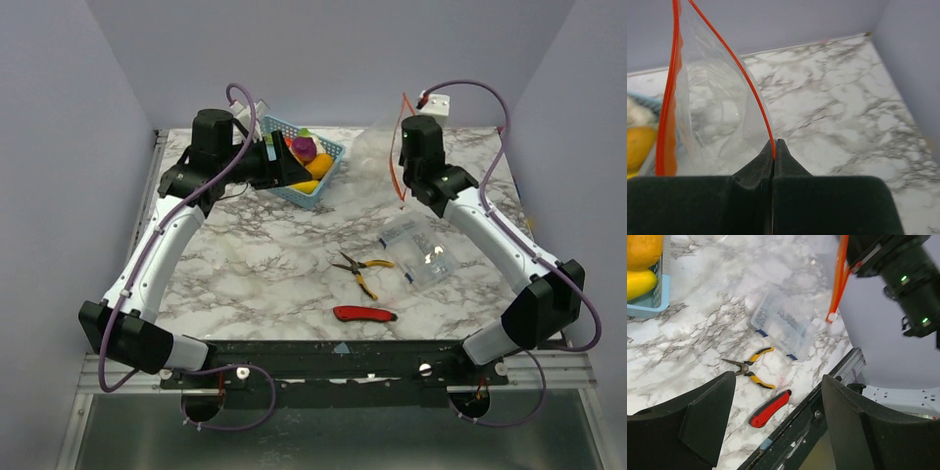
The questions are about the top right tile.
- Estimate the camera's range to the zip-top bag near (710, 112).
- The zip-top bag near (710, 112) sits about 46 centimeters away.
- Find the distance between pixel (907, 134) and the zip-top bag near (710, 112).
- Looks like 48 centimeters.
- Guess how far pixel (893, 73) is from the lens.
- Close to 54 centimeters.
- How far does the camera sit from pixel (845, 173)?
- 42 centimeters from the camera.
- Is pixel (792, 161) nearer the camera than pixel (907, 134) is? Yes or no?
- Yes.
